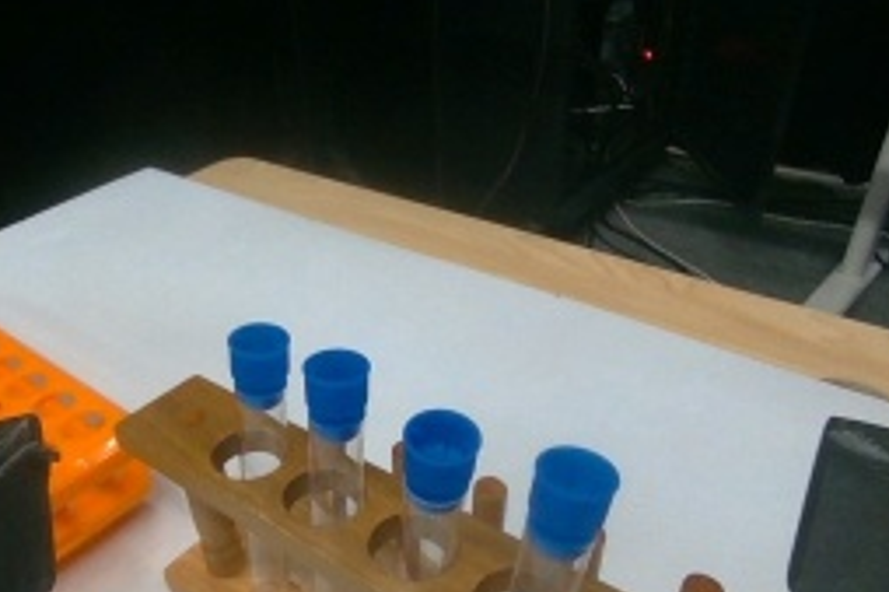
Across the image, toward the blue cap at (575, 481), which way does the blue-capped test tube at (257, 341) need to go? Left or right?
(A) right
(B) left

A

Image-space vertical direction needed to move the blue cap at (575, 481) onto the blue-capped test tube: up or down?
(A) up
(B) down

A

Is the blue cap at (575, 481) narrow enough to grasp if the fingers open to 3.3 centimeters?
(A) No
(B) Yes

B

